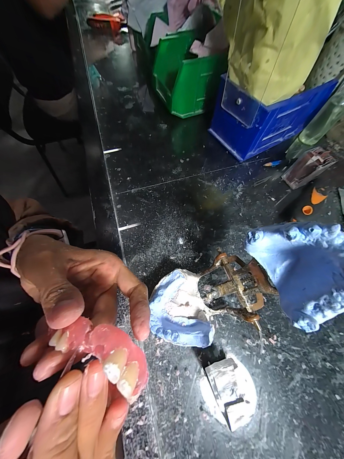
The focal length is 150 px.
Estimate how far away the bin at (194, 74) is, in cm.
31.0
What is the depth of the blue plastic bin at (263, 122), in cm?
27.1
